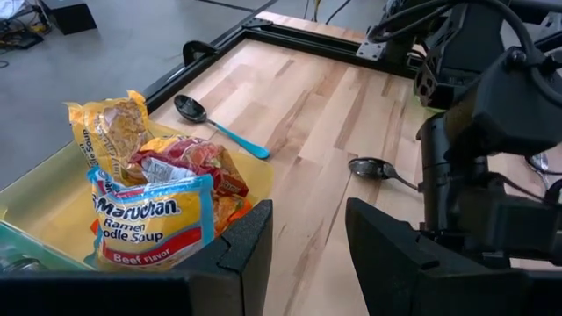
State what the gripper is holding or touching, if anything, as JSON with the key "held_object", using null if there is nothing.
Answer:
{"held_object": null}
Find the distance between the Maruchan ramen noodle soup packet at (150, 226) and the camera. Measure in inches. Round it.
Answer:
10
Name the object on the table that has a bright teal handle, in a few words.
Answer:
A spoon
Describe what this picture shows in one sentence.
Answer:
A robot gripper is over a wooden tabletop with spoons on it, beside a container holding crumpled food packets, including a Maruchan ramen one, with other robot hardware on the right.
